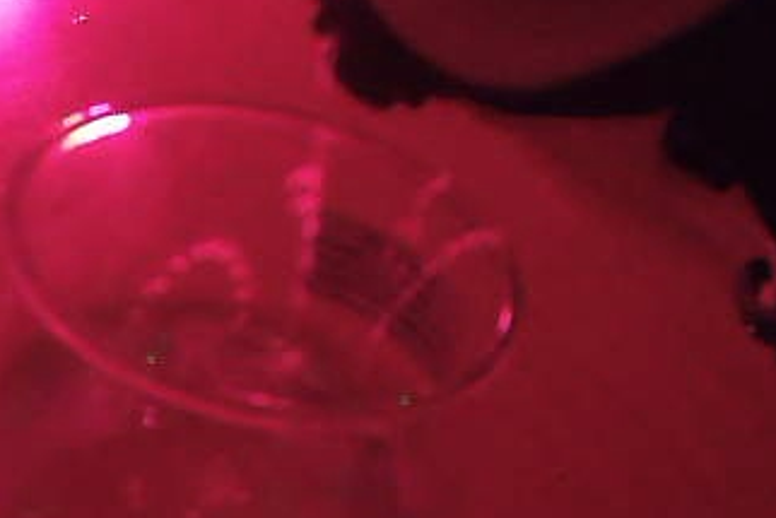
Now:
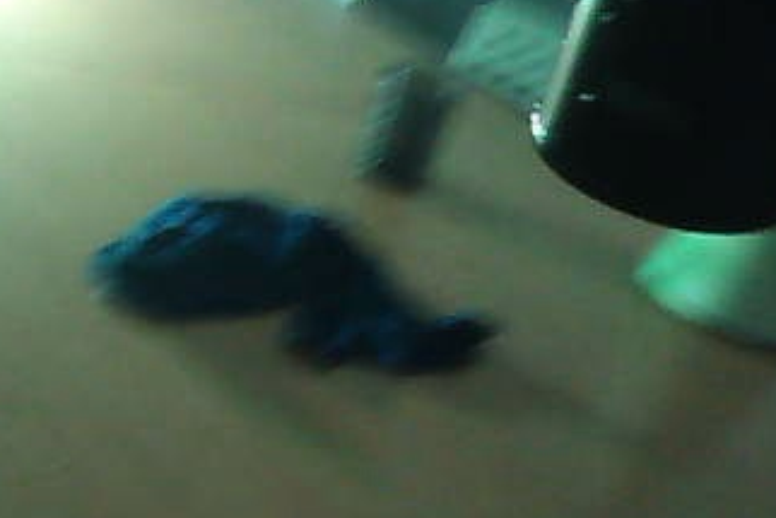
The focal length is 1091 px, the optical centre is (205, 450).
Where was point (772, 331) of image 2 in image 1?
out of view
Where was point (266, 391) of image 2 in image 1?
[645, 205]
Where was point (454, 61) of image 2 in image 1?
out of view
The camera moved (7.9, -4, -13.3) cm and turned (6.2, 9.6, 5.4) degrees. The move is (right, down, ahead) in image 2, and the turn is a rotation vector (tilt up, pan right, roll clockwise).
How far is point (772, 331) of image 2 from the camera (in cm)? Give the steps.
Same point in image 1: out of view, so can't triangulate
Depth by eye: about 94.7 cm
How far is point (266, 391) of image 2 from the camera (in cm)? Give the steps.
Same point in image 1: (645, 205)
Lens distortion: small
With the camera's turn undone = (645, 205) rotated by (-6.2, -9.6, -5.4) degrees = (421, 306)
Shift in x = 421 - 266 = 155 px
Pixels from centre = 421 - 205 = 216 px
Depth = (focal length * move right - pixels from centre * move ahead) / shift = (1091 * 7.9 - 216 * (-13.3)) / 155 = (8618.9 - (-2872.8)) / 155 = 11491.7 / 155 = 74.1 cm
